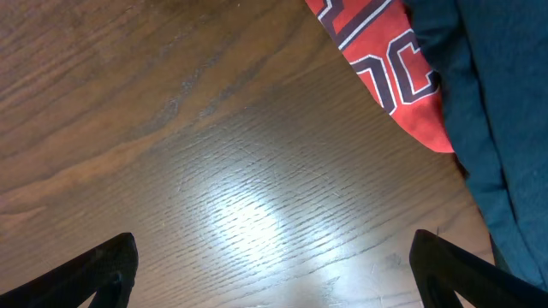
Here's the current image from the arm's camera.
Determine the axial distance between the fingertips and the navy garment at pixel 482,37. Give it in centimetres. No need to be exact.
10 cm
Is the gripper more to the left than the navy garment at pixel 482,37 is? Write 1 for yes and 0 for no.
1
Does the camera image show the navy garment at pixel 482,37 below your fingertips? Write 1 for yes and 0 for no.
0
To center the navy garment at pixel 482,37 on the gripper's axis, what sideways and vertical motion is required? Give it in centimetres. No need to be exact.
12 cm right; 7 cm up
